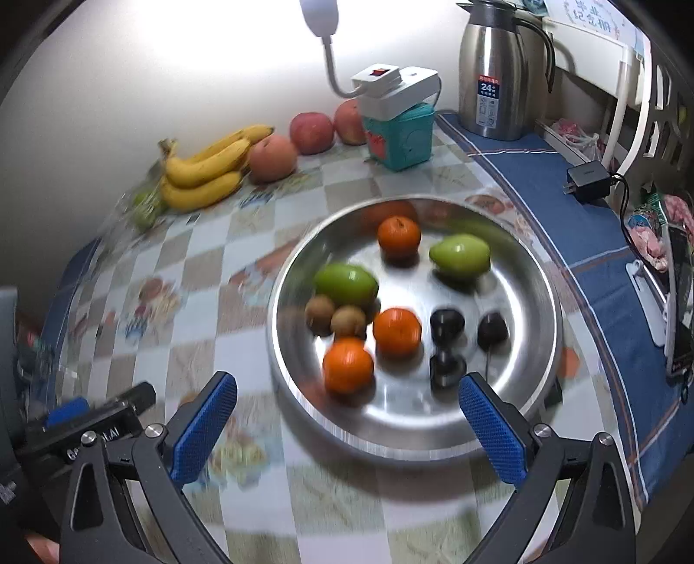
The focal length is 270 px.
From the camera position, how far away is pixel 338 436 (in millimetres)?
149

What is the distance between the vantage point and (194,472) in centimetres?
6.2

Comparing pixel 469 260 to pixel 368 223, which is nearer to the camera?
pixel 469 260

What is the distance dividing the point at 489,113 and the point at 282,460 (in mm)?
542

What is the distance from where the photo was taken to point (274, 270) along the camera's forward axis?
0.27 metres

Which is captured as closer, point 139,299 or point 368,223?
point 368,223

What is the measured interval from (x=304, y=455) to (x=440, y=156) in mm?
400

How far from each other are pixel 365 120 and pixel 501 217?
0.690 ft

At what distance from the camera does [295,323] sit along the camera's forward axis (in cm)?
21.7

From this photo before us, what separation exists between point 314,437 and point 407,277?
0.519ft

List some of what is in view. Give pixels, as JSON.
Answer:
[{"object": "black charger", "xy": [585, 178]}, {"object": "steel thermos jug", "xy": [495, 73]}, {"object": "gooseneck lamp", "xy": [325, 26]}]

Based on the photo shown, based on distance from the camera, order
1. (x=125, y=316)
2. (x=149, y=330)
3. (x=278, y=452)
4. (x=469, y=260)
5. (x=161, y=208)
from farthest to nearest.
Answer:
(x=161, y=208) → (x=125, y=316) → (x=149, y=330) → (x=469, y=260) → (x=278, y=452)

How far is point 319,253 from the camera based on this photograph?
24.5cm

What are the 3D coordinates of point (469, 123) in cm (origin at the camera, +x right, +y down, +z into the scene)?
(22.0, -31.2, 36.2)

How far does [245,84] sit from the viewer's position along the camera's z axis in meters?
0.33

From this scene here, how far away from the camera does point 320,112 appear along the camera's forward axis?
0.40 meters

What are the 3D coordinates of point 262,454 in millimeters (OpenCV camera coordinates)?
(-66, 124, 178)

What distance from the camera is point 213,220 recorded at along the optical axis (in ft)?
1.11
